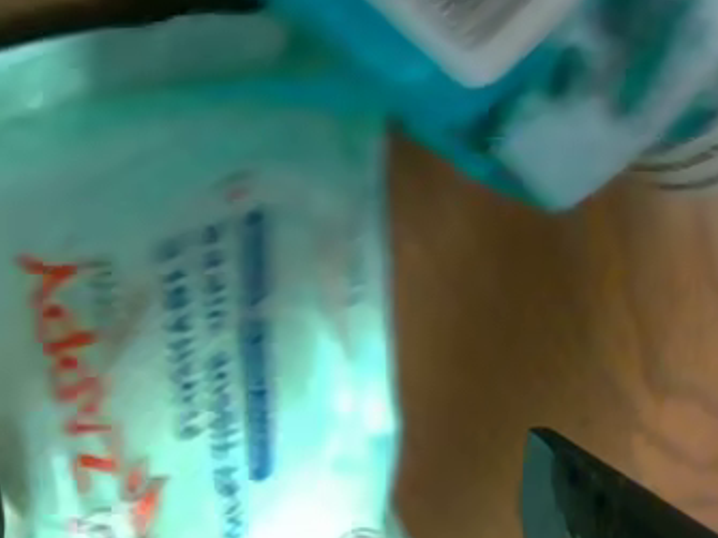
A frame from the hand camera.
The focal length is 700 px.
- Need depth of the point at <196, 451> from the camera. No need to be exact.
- around 10 centimetres
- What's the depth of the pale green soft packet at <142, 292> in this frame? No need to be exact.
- around 8 centimetres
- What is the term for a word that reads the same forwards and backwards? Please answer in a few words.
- A palindrome
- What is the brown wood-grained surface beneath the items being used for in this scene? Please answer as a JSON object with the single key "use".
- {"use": "supporting the items placed on it"}
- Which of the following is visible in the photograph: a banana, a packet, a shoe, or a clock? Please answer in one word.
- Packet
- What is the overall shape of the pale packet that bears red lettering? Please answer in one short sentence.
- The packet is roughly rectangular.
